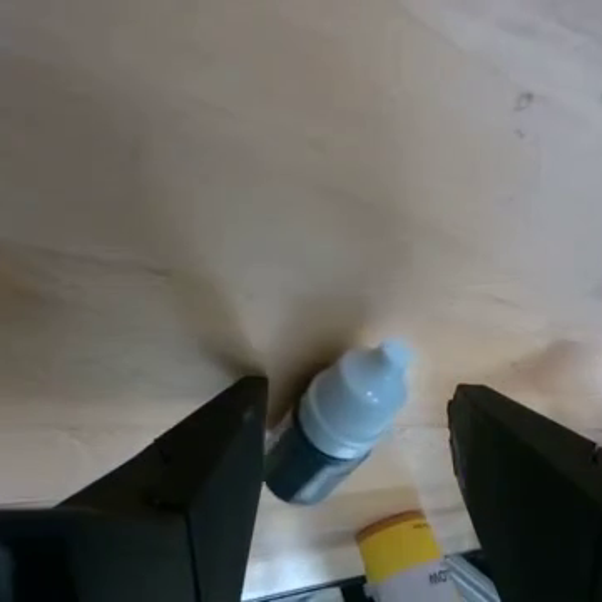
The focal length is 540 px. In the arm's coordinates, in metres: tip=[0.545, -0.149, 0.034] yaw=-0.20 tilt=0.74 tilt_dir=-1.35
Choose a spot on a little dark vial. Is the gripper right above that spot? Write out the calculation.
Little dark vial: at (340, 425)
Going straight down, the gripper lands at: (360, 400)
Error right in the image ≈ -0.006 m
Error up in the image ≈ 0.005 m (measured parallel to the ground, though from here the point appears below the landing spot)
Image right, in the arm's axes = (cos(yaw), sin(yaw)) = (cos(-0.20), sin(-0.20)) = (0.980, -0.199)
Image up, in the arm's axes = (-sin(yaw), cos(yaw)) = (0.199, 0.980)
Move = error right × image right + error up × image up = -0.006 × (0.980, -0.199) + 0.005 × (0.199, 0.980) = (-0.005, 0.006) m
Target = tip + move = (0.545, -0.149) + (-0.005, 0.006) = (0.540, -0.143) m
Distance to move = √((-0.005)² + 0.006²) = 0.008 m
Lined up (within 0.02 m)? 0.008 < 0.02, so yes
